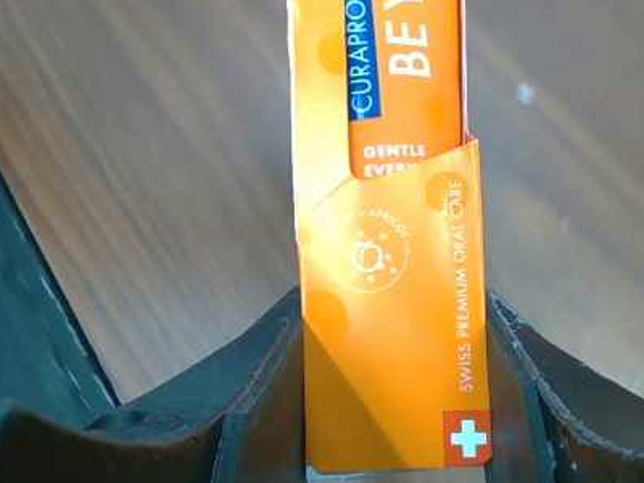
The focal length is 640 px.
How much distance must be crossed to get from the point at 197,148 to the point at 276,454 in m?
0.231

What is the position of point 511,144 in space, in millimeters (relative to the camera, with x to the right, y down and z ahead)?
(88, -45, 286)

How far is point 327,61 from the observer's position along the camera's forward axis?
123mm

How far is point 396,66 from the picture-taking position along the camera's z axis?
12.7 cm

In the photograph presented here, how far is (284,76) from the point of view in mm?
313

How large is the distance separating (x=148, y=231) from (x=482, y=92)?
0.168 meters

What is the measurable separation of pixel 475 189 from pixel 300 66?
0.041 metres

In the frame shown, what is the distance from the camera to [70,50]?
13.15 inches

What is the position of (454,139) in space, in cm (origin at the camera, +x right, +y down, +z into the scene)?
(2.7, -2.1, 12.6)

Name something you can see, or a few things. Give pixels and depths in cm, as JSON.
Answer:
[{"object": "carton", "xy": [382, 152], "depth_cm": 12.4}]

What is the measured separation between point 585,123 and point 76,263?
0.242 metres

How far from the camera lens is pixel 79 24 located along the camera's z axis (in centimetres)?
33.8

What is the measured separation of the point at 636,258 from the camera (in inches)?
10.31

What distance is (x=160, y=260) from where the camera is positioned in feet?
0.965

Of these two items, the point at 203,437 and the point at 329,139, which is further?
the point at 329,139

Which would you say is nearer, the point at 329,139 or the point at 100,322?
the point at 329,139

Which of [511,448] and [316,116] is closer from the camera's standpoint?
[511,448]

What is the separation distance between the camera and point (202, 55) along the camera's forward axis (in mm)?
323
